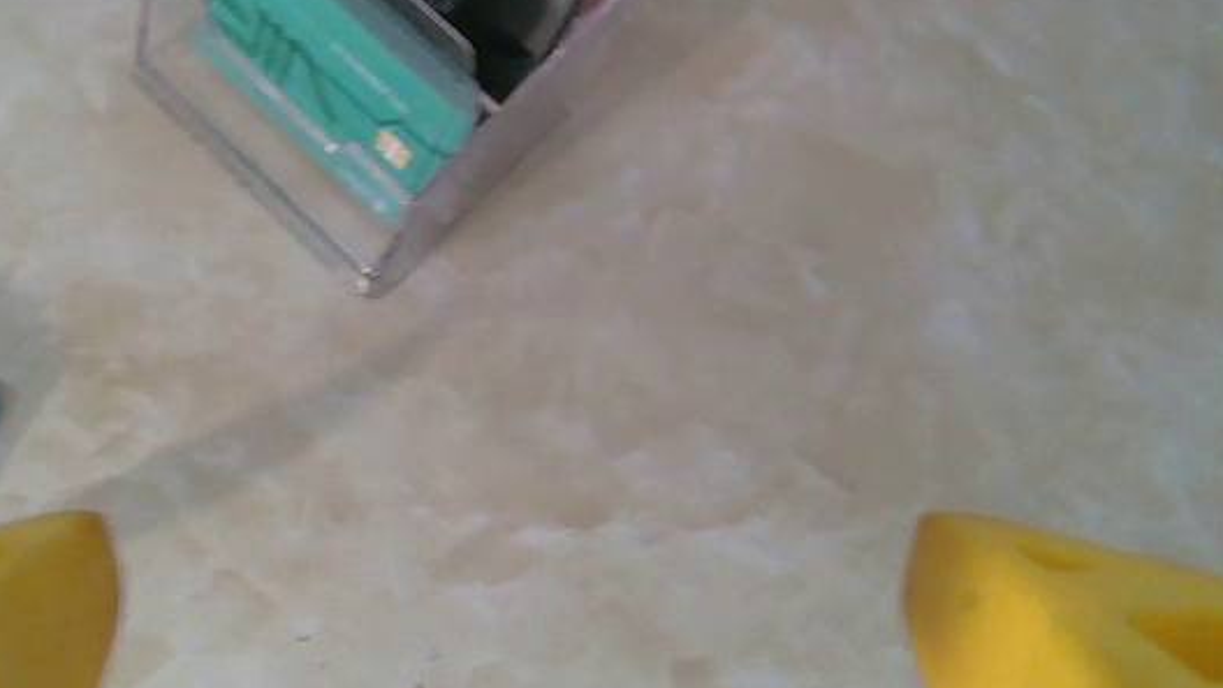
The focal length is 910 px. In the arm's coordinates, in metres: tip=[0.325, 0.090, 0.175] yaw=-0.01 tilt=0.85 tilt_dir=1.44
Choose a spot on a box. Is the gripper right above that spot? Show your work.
Box: at (533, 114)
Spot straight below the gripper: (434, 581)
Gap right in the picture ≈ 0.025 m
Gap up in the picture ≈ 0.127 m
Picture right, in the arm's axes = (cos(yaw), sin(yaw)) = (cos(-0.01), sin(-0.01)) = (1.000, -0.010)
Picture up, in the arm's axes = (-sin(yaw), cos(yaw)) = (0.010, 1.000)
Move = gap right × picture right + gap up × picture up = 0.025 × (1.000, -0.010) + 0.127 × (0.010, 1.000) = (0.026, 0.127) m
New position = tip + move = (0.325, 0.090) + (0.026, 0.127) = (0.351, 0.217) m
Length of the move = √(0.026² + 0.127²) = 0.130 m
Lined up (within 0.02 m)? 0.130 ≥ 0.02, so no
